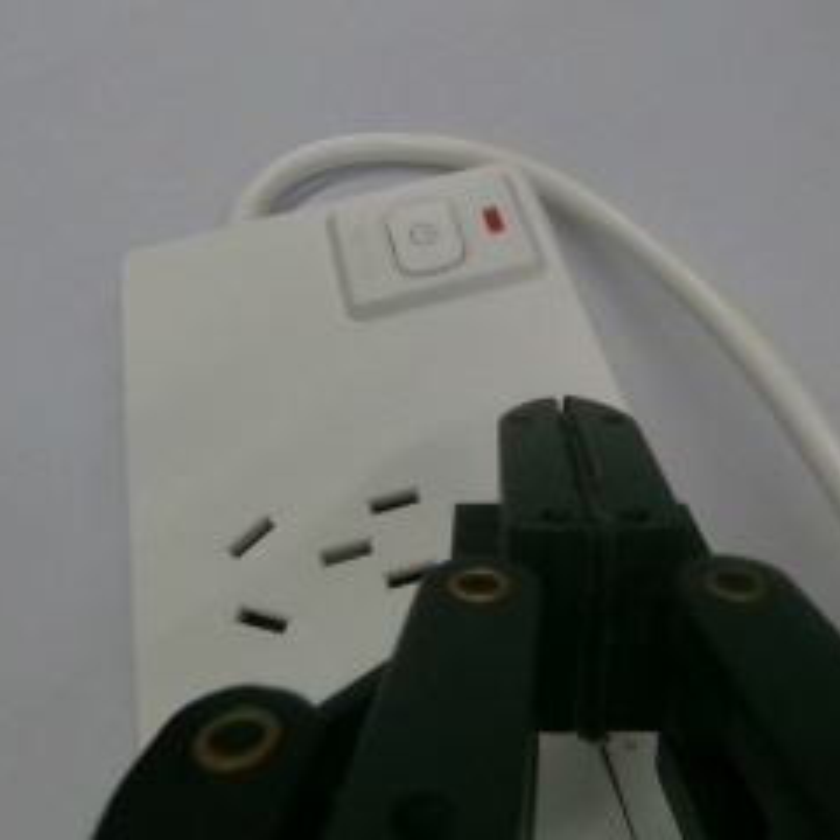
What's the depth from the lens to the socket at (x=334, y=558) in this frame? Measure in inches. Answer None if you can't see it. 4.7
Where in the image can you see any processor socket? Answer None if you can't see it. None
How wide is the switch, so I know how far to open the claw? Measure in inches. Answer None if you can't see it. 0.5
